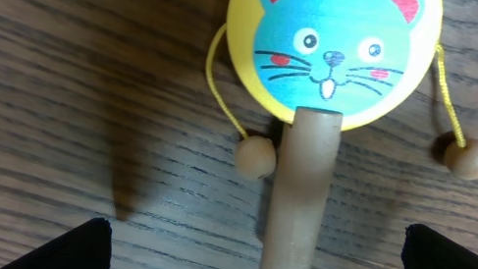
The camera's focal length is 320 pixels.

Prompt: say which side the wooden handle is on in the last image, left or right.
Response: right

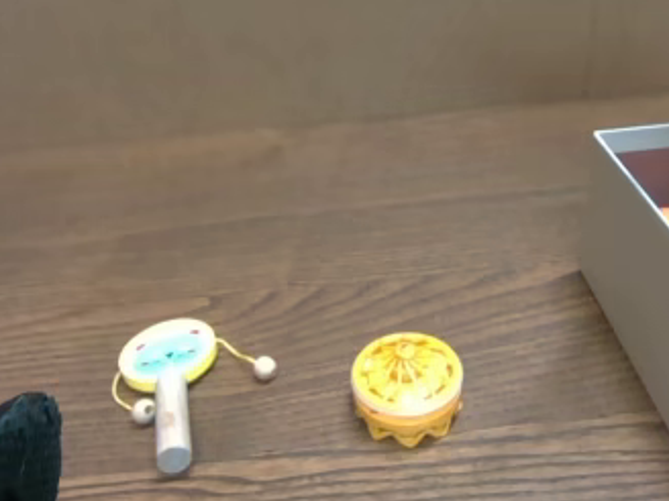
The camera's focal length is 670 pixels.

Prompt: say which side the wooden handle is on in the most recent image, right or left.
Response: left

